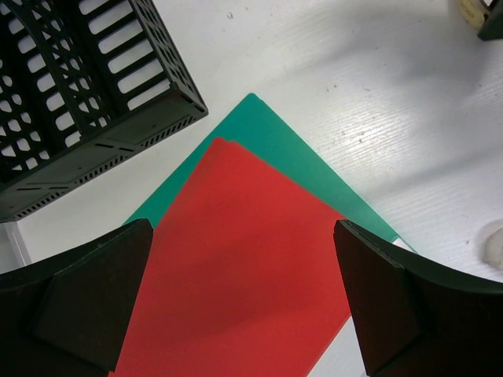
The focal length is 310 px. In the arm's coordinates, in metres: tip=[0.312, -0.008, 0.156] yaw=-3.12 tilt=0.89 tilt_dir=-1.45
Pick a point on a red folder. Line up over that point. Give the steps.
Red folder: pixel (241, 296)
Where the gripper would land: (266, 210)
Error right in the picture: about -0.023 m
Error up in the picture: about -0.083 m
Picture right, in the arm's axes = (cos(yaw), sin(yaw)) = (cos(-3.12), sin(-3.12)) = (-1.000, -0.022)
Picture up, in the arm's axes = (-sin(yaw), cos(yaw)) = (0.022, -1.000)
Move = error right * picture right + error up * picture up = -0.023 * (-1.000, -0.022) + (-0.083) * (0.022, -1.000) = (0.021, 0.084) m
New position = tip + move = (0.312, -0.008) + (0.021, 0.084) = (0.333, 0.076) m
Distance to move = sqrt(0.021^2 + 0.084^2) = 0.087 m
Lined up before the move (within 0.02 m)? 0.087 >= 0.02, so no
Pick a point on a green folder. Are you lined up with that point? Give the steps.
Green folder: pixel (252, 125)
Where the gripper would land: (266, 210)
Error right in the picture: about -0.014 m
Error up in the picture: about 0.084 m
Picture right, in the arm's axes = (cos(yaw), sin(yaw)) = (cos(-3.12), sin(-3.12)) = (-1.000, -0.022)
Picture up, in the arm's axes = (-sin(yaw), cos(yaw)) = (0.022, -1.000)
Move = error right * picture right + error up * picture up = -0.014 * (-1.000, -0.022) + 0.084 * (0.022, -1.000) = (0.016, -0.084) m
New position = tip + move = (0.312, -0.008) + (0.016, -0.084) = (0.328, -0.092) m
Distance to move = sqrt(0.016^2 + (-0.084)^2) = 0.086 m
Lined up (within 0.02 m)? 0.086 >= 0.02, so no
